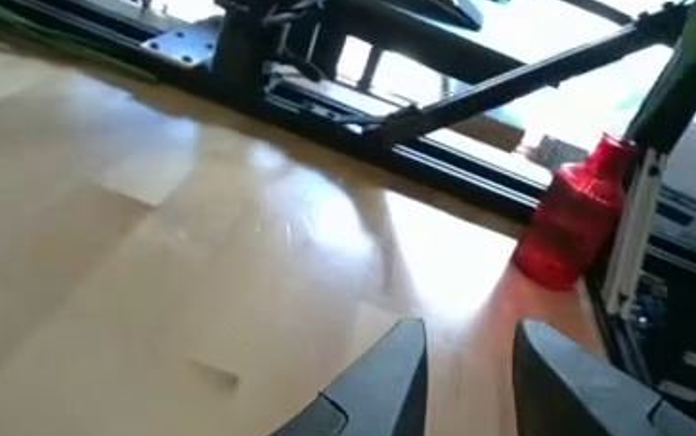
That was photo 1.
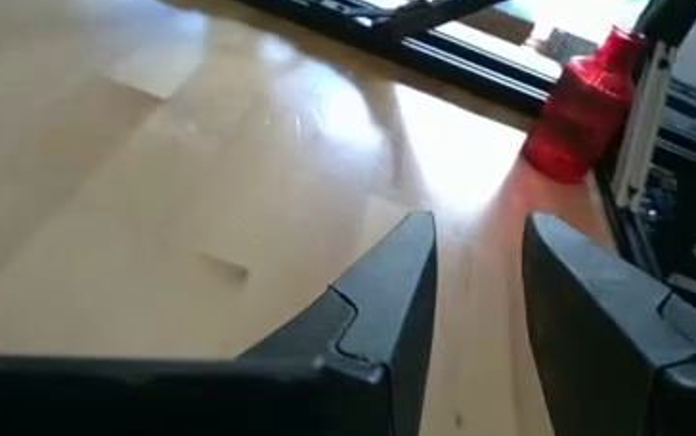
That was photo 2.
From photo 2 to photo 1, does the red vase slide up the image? no
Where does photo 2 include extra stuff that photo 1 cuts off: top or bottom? bottom
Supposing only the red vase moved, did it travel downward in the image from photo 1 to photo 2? no
